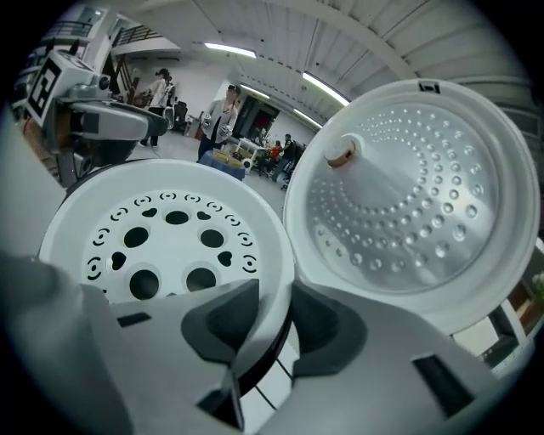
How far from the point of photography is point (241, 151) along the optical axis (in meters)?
3.527

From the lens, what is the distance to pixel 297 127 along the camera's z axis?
4768mm

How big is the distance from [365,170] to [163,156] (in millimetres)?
3203

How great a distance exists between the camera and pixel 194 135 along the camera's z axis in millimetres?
3552

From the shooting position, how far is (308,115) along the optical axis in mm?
3766

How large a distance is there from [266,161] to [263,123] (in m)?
2.118

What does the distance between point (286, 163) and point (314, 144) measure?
428.3cm

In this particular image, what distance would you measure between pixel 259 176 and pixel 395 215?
162.68 inches

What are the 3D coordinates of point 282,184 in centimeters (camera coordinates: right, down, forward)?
(24.7, -117.3, 438.3)

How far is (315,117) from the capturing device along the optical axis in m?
3.793

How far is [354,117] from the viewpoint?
0.453 feet

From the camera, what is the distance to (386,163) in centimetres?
9.5

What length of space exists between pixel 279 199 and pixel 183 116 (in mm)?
4204

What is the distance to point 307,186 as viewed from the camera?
194 mm

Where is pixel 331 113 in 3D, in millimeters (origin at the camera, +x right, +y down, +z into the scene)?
(1711, -3195, 3073)

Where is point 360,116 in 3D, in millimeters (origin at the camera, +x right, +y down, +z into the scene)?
(117, -140, 129)

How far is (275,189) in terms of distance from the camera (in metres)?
3.678
